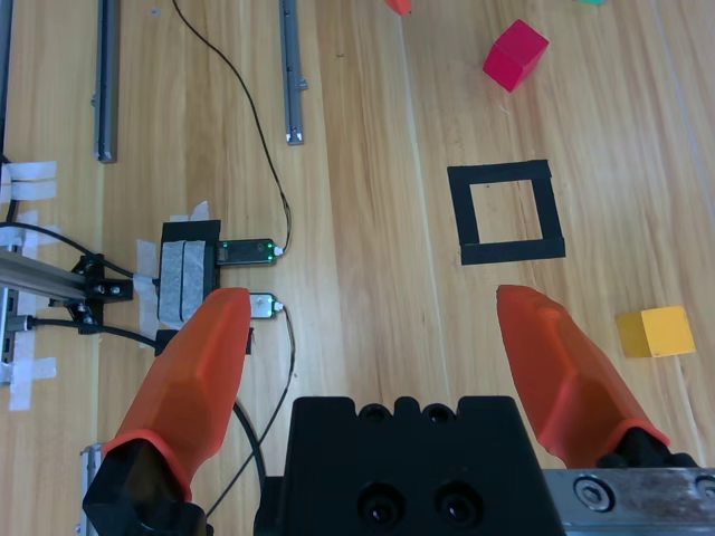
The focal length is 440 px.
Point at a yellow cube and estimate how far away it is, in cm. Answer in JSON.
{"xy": [654, 332], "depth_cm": 36.9}
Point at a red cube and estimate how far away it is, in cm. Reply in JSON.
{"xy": [517, 50], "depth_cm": 42.1}
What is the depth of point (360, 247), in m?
0.423
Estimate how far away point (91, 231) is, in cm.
42.2
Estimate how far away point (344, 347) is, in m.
0.404
